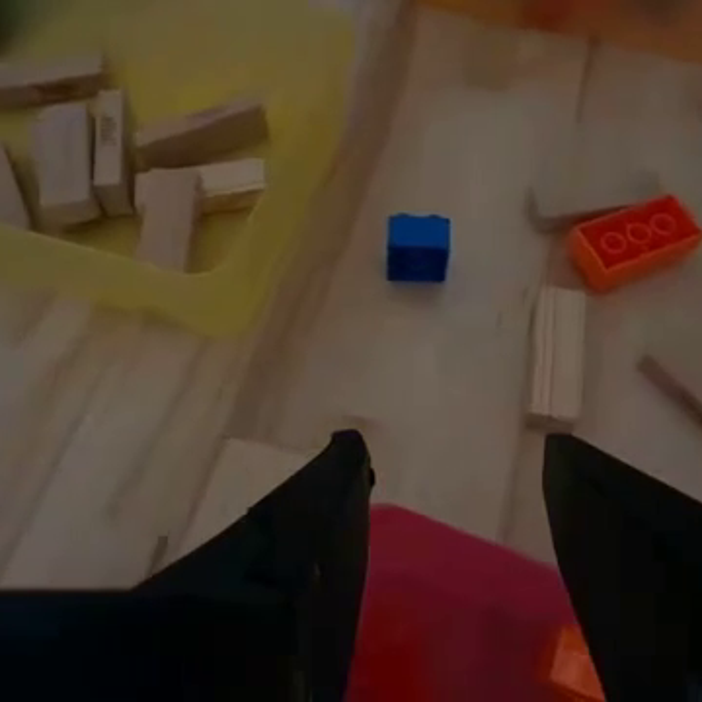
Q: Could you tell me the width of the orange studded brick near (634, 240)? No need to be exact.
A: 0.04 m
Q: Is the breadth of the small blue brick near (420, 248) smaller than 0.01 m?
A: No
Q: I'm wondering how far the plain tan wooden block near (558, 355) is from the orange studded brick near (634, 240). No need to be exact.
A: 0.08 m
Q: how long the orange studded brick near (634, 240) is? No need to be exact.
A: 0.07 m
